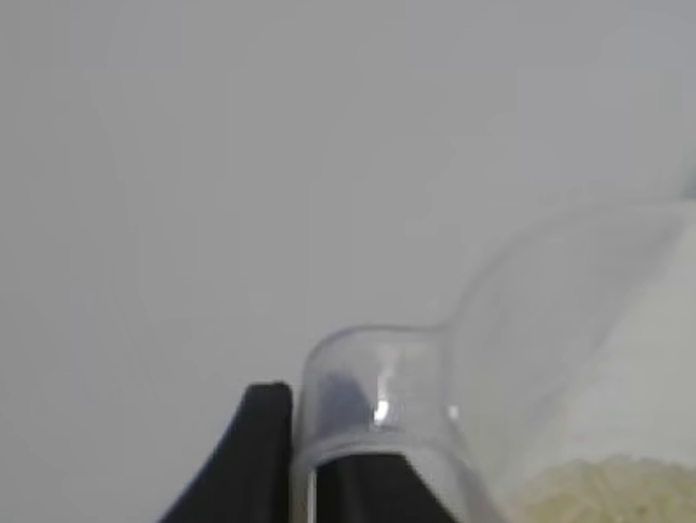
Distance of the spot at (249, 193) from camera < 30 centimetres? no
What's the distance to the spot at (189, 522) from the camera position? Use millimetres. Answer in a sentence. The spot at (189, 522) sits 86 millimetres from the camera.
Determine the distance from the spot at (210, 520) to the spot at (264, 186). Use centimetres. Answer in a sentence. The real-world distance between the spot at (210, 520) and the spot at (264, 186) is approximately 41.8 centimetres.
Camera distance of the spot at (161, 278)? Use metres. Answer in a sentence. In this image, the depth of the spot at (161, 278) is roughly 0.472 metres.
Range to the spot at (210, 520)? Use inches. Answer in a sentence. From where the picture was taken, the spot at (210, 520) is about 3.4 inches away.
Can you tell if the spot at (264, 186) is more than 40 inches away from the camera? no
